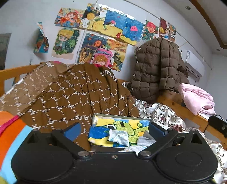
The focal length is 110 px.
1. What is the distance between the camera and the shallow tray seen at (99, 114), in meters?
0.592 m
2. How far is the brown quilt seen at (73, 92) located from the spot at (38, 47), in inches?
34.1 in
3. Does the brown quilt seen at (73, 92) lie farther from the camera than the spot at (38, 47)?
No
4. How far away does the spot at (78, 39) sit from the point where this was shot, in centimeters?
100.5 cm
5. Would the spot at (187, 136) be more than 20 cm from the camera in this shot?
No
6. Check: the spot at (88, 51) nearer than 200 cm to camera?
Yes
